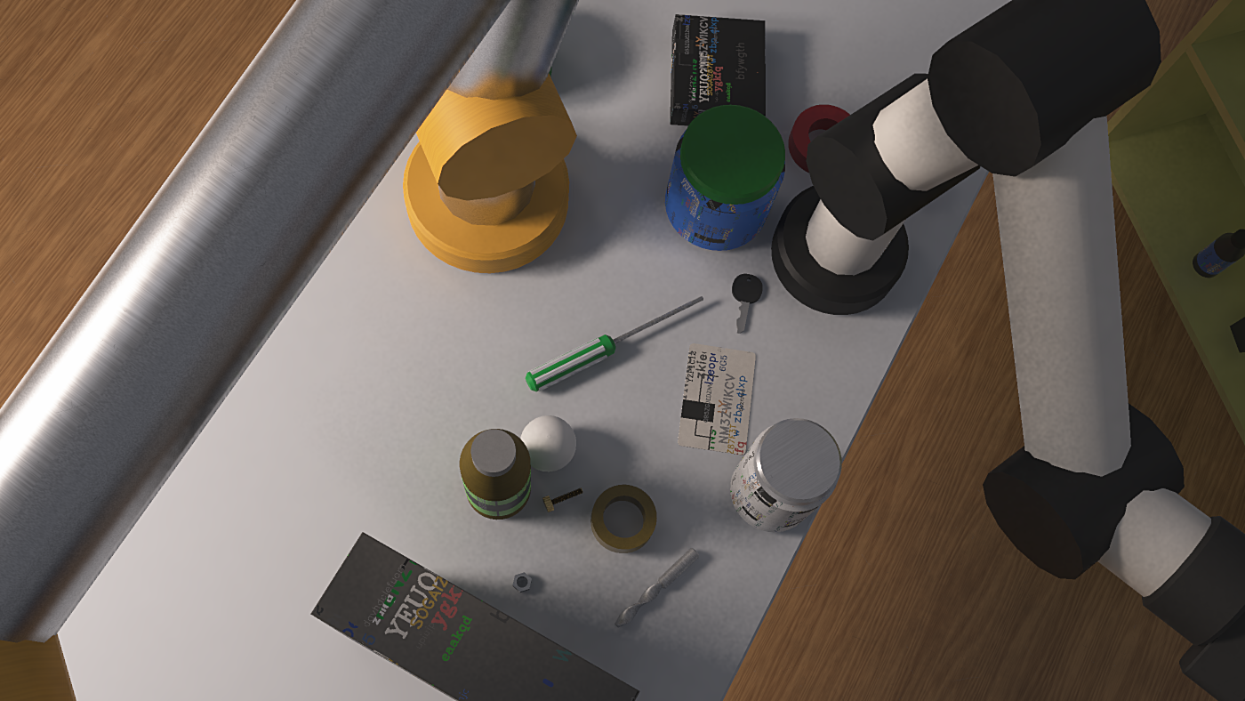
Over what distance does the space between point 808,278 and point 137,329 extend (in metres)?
0.563

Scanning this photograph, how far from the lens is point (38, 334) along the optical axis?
6.175ft

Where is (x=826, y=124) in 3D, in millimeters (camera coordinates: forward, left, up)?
(1026, -176, 194)

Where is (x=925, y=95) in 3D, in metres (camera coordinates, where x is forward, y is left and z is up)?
(0.721, -0.183, 0.154)

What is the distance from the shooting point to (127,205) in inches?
77.24

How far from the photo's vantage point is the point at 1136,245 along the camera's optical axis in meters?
2.068

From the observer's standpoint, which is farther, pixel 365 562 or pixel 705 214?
pixel 705 214

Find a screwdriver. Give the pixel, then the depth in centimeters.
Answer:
(586,355), 93.4 centimeters

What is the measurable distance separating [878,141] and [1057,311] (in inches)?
6.81

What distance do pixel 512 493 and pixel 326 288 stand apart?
0.827 feet

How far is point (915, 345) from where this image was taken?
1979 millimetres

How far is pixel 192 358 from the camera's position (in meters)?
0.530

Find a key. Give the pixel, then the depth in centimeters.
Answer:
(745, 295), 97.5 centimeters

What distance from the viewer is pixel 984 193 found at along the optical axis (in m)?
2.080

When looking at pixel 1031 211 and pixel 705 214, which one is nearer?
pixel 1031 211

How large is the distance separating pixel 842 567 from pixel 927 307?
0.468 meters

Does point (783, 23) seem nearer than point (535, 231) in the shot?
No

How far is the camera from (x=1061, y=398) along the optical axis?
2.316 feet

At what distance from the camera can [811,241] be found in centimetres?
94.8
